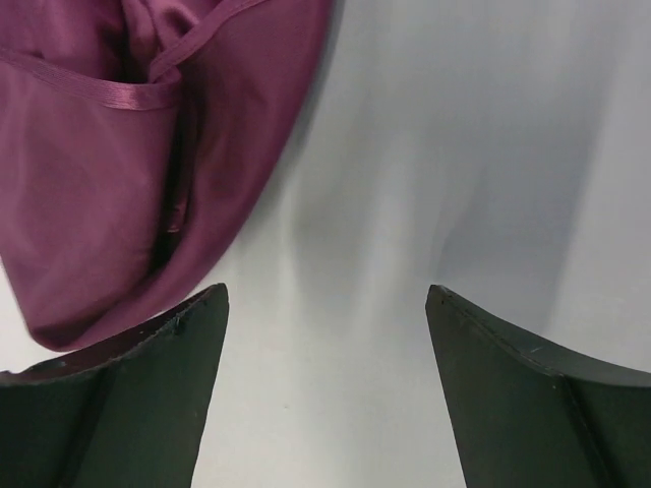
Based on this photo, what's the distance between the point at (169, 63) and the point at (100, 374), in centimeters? about 14.3 cm
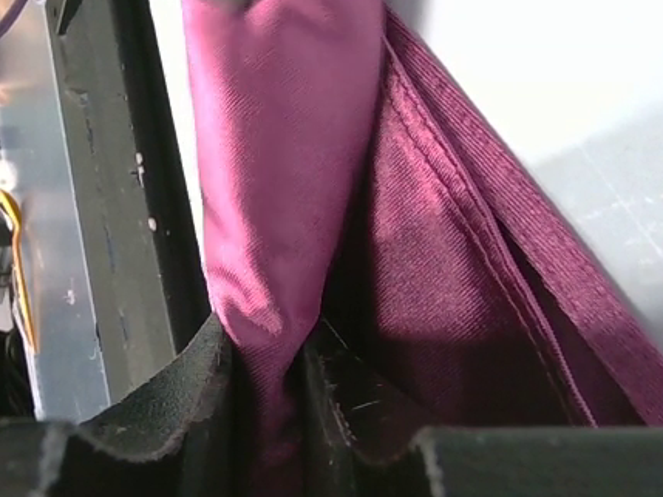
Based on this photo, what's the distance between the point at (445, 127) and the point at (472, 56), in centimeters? about 1.3 cm
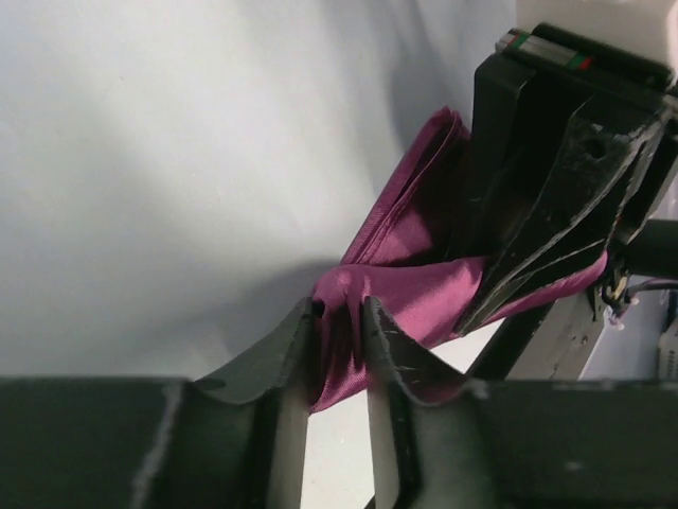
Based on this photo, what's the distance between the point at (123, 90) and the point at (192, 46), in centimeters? about 2.5 cm
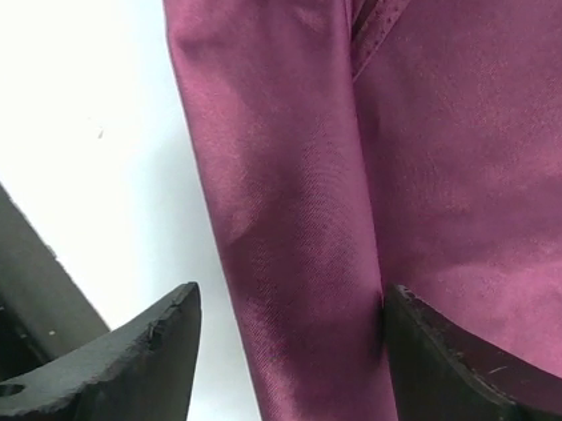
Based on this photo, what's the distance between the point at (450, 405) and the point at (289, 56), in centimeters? about 9.7 cm
